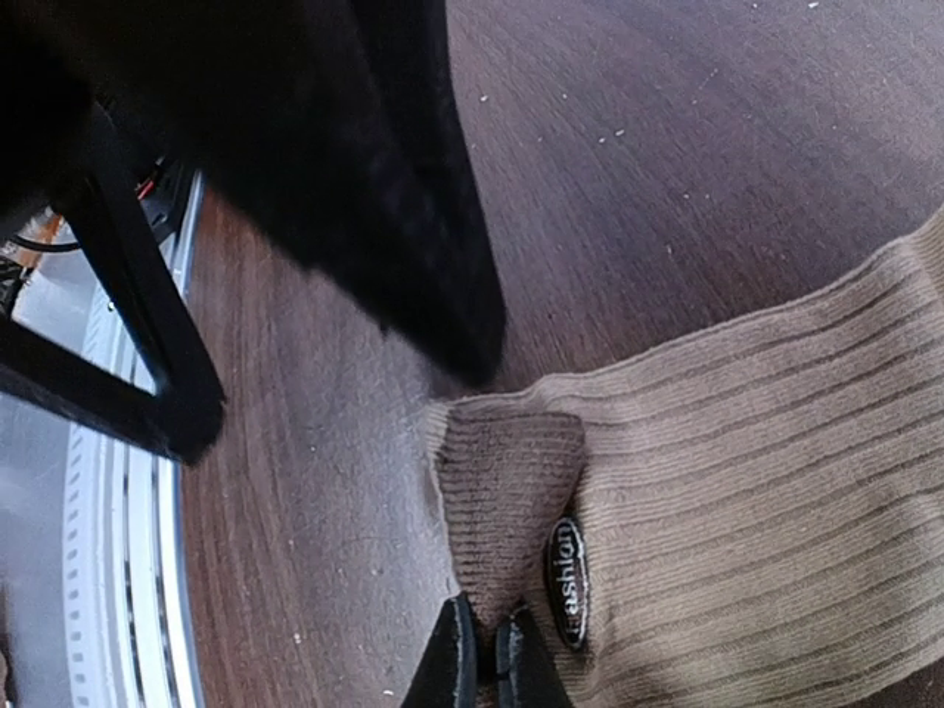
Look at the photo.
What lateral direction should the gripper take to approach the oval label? Right.
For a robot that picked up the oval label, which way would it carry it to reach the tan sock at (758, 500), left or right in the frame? Right.
